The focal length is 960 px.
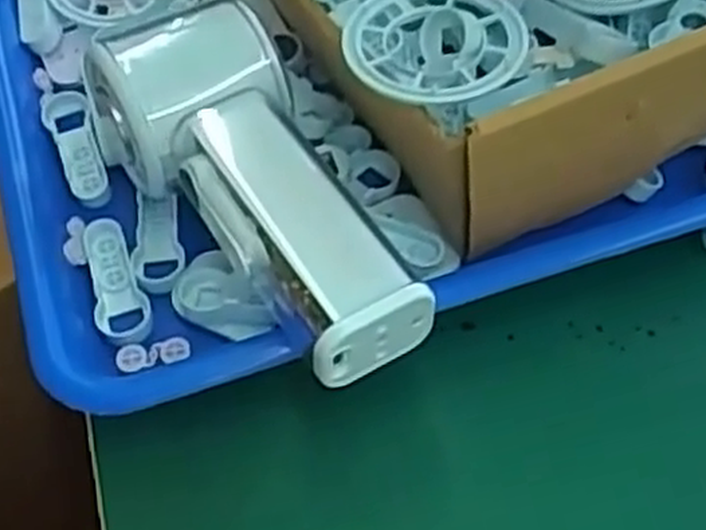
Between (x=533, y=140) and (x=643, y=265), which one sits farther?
(x=643, y=265)

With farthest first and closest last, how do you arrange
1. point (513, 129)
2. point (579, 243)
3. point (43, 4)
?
point (43, 4), point (579, 243), point (513, 129)

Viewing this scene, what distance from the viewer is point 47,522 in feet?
2.133

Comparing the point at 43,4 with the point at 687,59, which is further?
the point at 43,4

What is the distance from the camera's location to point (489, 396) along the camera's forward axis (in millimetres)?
325

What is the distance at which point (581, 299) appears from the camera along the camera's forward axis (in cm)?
33.9

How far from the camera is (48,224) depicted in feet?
1.158

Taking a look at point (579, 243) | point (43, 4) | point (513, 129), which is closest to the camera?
point (513, 129)

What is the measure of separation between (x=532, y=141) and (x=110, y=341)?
158 millimetres

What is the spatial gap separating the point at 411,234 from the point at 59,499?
1.378ft

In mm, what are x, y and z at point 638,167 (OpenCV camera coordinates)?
(97, -33, 330)

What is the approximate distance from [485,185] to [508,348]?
0.062 m

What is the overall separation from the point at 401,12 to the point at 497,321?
0.362 feet

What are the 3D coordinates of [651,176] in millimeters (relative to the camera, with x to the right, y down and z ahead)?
(108, -32, 349)

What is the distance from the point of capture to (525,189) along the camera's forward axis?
1.035 ft

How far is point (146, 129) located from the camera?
324 millimetres

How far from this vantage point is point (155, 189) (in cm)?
34.1

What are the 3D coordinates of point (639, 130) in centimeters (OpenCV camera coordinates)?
(9.2, -4.3, 30.9)

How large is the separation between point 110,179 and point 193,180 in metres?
0.069

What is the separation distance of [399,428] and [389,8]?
13.8 centimetres

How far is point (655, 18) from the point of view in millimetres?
316

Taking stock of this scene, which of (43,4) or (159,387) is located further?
(43,4)

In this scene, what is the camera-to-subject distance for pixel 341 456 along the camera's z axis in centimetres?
31.6
